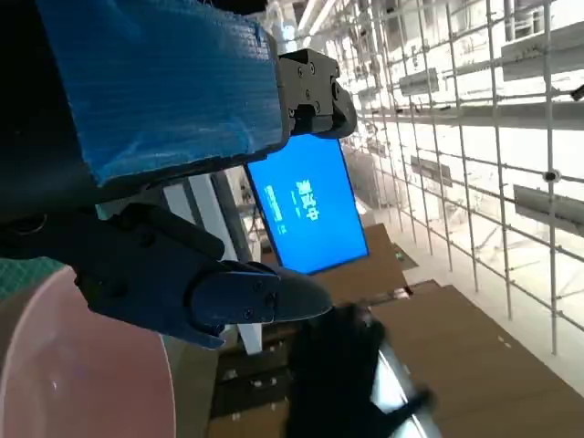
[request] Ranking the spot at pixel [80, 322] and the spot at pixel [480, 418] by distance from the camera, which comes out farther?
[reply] I'd go with the spot at pixel [480, 418].
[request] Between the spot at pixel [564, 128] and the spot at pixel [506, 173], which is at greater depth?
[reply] It's the spot at pixel [506, 173].
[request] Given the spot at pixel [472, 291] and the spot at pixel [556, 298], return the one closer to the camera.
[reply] That's the spot at pixel [556, 298].
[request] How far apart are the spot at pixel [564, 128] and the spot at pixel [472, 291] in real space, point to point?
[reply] Somewhere around 2.07m.
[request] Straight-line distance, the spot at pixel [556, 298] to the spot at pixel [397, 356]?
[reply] Approximately 1.43m.
